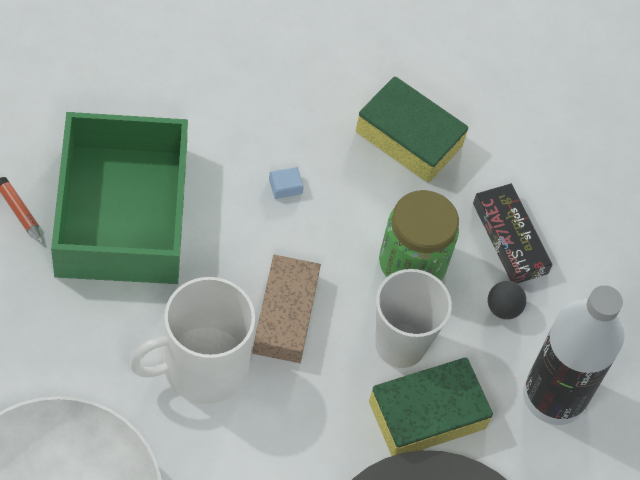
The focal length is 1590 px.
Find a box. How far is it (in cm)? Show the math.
Location: (512, 233)
Edges: (489, 189), (534, 277)
Size in pixels = √((534 − 489)² + (277 − 189)²) = 99 px
Real size ≈ 10.8 cm
Depth = focal length × real size ÷ size in pixels = 1590 × 10.8 ÷ 99 = 173.5 cm
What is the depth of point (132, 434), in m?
1.492
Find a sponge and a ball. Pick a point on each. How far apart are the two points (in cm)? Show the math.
Sponge: pixel (430, 407), depth ≈ 154.7 cm
Ball: pixel (507, 300), depth ≈ 161.1 cm
Offset across the image ≈ 13.1 cm
Depth offset = 161.1 − 154.7 = 6.4 cm
Straight-line distance = √(offset across the image² + depth offset²) = √(13.1² + 6.4²) = 14.6 cm
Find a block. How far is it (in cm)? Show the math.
Location: (286, 182)
Edges: (271, 185), (301, 180)
Size in pixels = √((301 − 271)² + (185 − 180)²) = 30 px
Real size ≈ 3.3 cm
Depth = focal length × real size ÷ size in pixels = 1590 × 3.3 ÷ 30 = 174.9 cm
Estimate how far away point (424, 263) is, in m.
1.591
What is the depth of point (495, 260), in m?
1.676
